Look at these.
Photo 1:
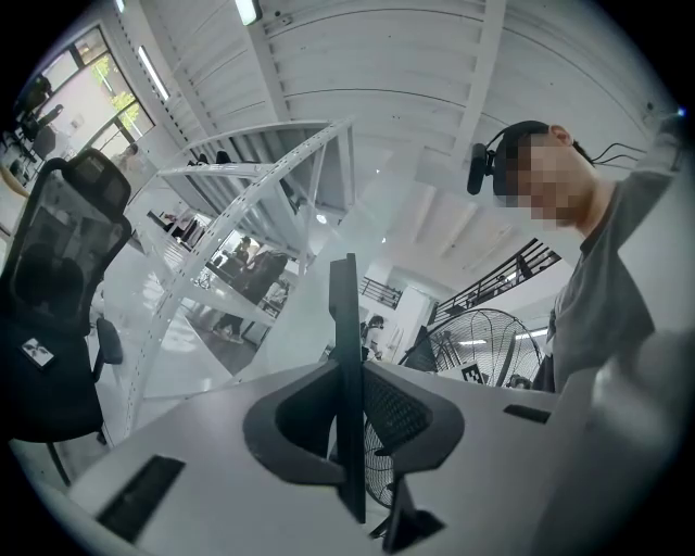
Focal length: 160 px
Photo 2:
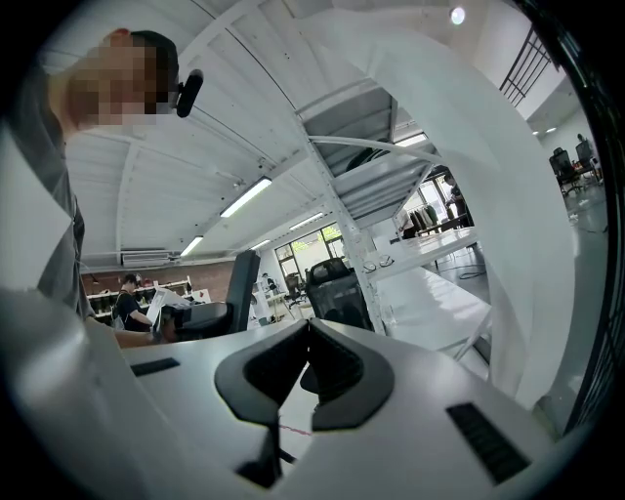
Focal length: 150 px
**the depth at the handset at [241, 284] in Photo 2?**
19.9 cm.

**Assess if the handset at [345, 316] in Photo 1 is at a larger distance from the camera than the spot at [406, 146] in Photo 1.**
No.

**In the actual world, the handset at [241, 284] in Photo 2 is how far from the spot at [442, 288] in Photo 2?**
131.1 cm.

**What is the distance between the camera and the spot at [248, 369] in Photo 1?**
61.4 cm.

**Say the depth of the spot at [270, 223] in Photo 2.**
441.8 cm.

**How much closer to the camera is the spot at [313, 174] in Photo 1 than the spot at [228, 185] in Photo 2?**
171.0 cm.

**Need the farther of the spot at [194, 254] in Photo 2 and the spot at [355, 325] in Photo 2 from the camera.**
The spot at [194, 254] in Photo 2.

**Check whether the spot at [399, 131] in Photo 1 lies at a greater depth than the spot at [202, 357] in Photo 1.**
Yes.

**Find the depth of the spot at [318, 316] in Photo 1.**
70.1 cm.

